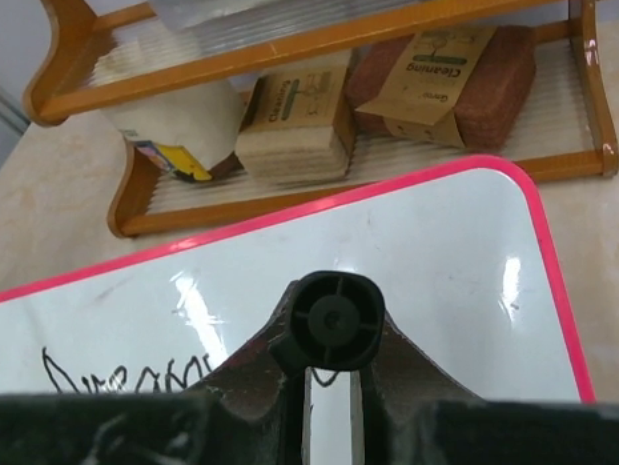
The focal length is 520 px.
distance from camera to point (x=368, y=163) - 50.6 centimeters
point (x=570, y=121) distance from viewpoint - 44.0 centimeters
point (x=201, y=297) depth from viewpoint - 27.9 centimeters
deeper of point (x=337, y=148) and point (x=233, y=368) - Point (x=337, y=148)
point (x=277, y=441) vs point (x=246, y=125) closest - Point (x=277, y=441)
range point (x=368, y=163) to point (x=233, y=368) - 43.2 centimeters
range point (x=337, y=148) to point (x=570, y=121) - 20.8 centimeters
